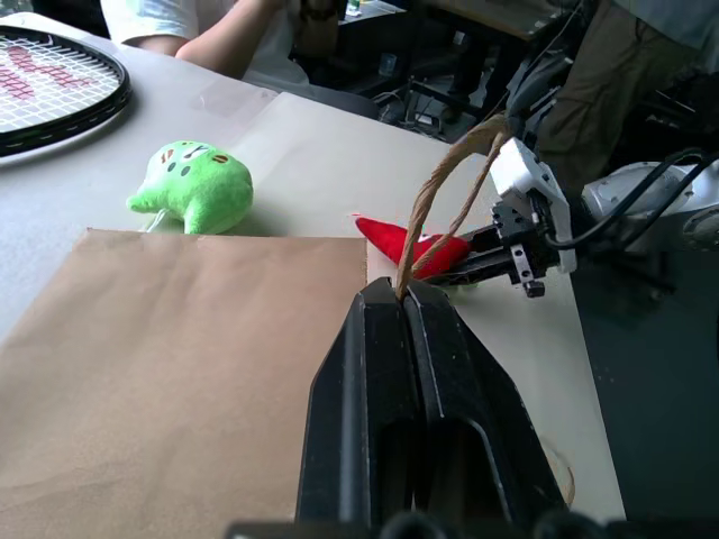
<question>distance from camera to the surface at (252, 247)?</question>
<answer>~32.9cm</answer>
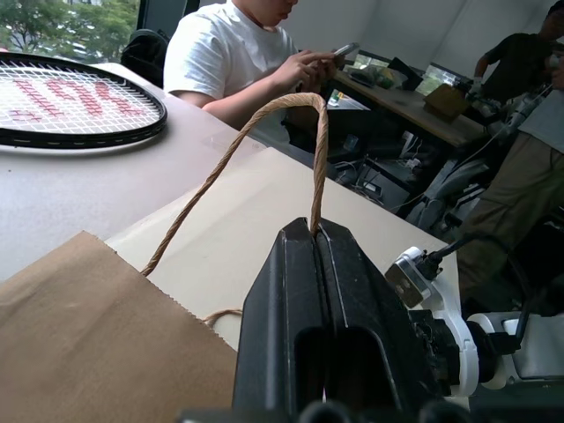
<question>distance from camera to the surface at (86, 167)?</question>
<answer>~38.3cm</answer>
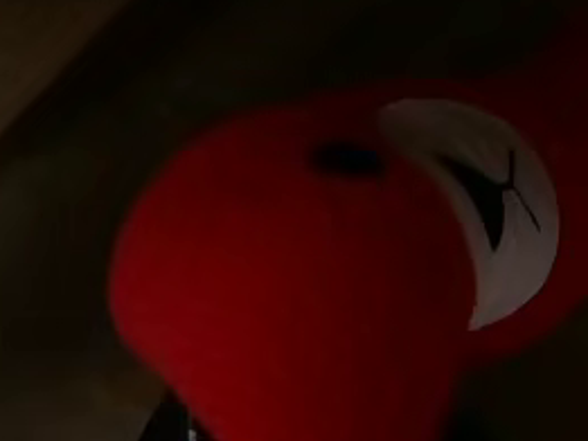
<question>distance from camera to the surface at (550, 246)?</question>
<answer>~10.0cm</answer>
